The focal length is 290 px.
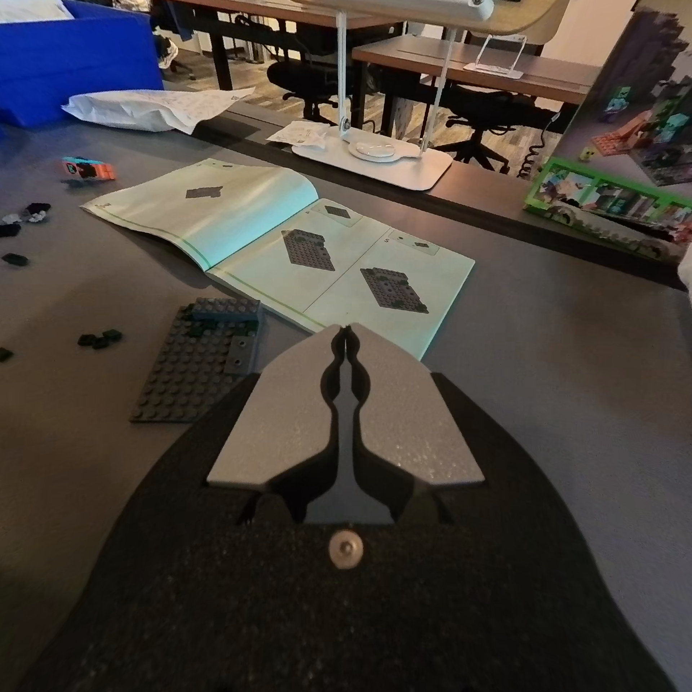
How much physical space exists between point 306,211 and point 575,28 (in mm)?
4278

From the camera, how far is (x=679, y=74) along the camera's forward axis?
0.867 feet

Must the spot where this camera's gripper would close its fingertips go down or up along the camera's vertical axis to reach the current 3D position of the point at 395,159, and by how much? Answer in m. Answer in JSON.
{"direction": "up", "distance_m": 0.276}

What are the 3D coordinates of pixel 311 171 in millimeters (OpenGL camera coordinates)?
(-48, 248, -411)

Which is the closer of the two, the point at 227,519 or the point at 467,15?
the point at 227,519

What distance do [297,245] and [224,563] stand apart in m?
0.28

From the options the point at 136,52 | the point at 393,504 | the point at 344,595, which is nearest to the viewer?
the point at 344,595

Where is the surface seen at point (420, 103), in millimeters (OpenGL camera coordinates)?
(843, 2740, -3287)

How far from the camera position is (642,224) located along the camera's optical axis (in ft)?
1.07

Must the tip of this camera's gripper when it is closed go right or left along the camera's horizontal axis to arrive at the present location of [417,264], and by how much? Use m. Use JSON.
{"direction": "right", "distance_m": 0.072}

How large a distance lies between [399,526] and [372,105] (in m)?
4.13

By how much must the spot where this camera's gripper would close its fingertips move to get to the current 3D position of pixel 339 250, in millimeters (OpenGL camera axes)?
(-7, 89, -151)

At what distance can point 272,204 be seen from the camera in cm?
31.2

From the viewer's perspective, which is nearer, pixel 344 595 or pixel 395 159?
pixel 344 595

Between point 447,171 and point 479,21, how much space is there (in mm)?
160

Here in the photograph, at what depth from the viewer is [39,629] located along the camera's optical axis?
120 millimetres

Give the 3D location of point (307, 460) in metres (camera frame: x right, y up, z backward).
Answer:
(-0.009, -0.027, -0.068)

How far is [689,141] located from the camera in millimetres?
279

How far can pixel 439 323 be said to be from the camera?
0.24 m

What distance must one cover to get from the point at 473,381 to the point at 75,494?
0.25 metres

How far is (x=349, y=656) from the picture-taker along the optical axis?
3.9 cm

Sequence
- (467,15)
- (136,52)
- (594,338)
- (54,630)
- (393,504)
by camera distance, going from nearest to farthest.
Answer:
(393,504)
(54,630)
(594,338)
(467,15)
(136,52)

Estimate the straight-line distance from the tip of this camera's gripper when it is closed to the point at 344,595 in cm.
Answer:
11.0

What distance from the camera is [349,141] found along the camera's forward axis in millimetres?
473

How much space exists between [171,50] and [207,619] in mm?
4626

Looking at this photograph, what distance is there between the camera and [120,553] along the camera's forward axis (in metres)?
0.05

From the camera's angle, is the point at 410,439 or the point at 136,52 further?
the point at 136,52
